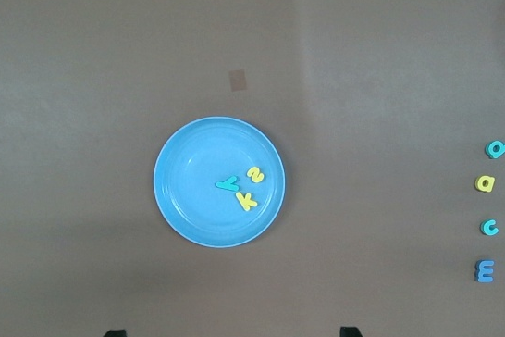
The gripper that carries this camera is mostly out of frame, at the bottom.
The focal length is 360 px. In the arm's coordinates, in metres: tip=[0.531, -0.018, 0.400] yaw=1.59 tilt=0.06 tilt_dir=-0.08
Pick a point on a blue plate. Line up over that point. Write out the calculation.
Blue plate: at (191, 200)
Where the gripper would land: (253, 201)
Gap right in the image ≈ -0.096 m
Gap up in the image ≈ 0.004 m
Image right, in the arm's axes = (cos(yaw), sin(yaw)) = (cos(1.59), sin(1.59)) = (-0.019, 1.000)
Image up, in the arm's axes = (-sin(yaw), cos(yaw)) = (-1.000, -0.019)
Move = gap right × image right + gap up × image up = -0.096 × (-0.019, 1.000) + 0.004 × (-1.000, -0.019) = (-0.002, -0.096) m
Target = tip + move = (0.531, -0.018) + (-0.002, -0.096) = (0.529, -0.114) m
Length of the move = √((-0.002)² + (-0.096)²) = 0.096 m
Lined up already (within 0.02 m)? 0.096 ≥ 0.02, so no
